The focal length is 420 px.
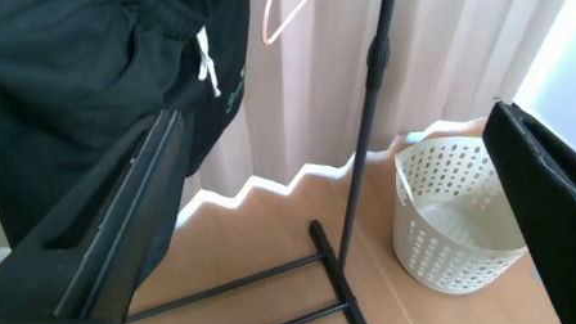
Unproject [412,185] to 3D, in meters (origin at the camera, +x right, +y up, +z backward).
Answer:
(0.379, -0.072, -1.283)

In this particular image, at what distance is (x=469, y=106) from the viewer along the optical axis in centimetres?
153.1

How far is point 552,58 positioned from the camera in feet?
4.535

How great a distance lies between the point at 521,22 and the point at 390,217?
2.443 feet

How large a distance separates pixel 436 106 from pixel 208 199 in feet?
2.802

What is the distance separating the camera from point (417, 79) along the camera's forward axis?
1.328 meters

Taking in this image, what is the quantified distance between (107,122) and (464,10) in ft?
3.582

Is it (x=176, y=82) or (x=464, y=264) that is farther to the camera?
(x=464, y=264)

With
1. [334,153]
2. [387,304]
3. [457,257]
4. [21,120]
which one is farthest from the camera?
[334,153]

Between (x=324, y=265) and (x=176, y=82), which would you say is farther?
(x=324, y=265)

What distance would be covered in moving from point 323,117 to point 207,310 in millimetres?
653

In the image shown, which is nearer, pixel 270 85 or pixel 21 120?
pixel 21 120

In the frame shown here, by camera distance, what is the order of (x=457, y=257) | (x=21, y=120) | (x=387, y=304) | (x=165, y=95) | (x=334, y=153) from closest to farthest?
(x=21, y=120) → (x=165, y=95) → (x=457, y=257) → (x=387, y=304) → (x=334, y=153)

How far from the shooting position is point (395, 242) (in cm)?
122.5

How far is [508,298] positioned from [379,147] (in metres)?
0.637

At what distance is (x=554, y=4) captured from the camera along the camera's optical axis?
49.14 inches

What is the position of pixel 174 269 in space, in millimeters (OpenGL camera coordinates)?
(-336, -315, -1267)

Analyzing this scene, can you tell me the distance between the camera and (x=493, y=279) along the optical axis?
110.9 centimetres

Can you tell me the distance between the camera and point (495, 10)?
1.200 m

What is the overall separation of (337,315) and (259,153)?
1.739 feet

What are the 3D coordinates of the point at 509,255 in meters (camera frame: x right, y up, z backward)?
(0.495, -0.208, -0.930)

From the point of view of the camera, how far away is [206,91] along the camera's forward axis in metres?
0.617

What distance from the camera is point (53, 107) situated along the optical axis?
0.366 meters
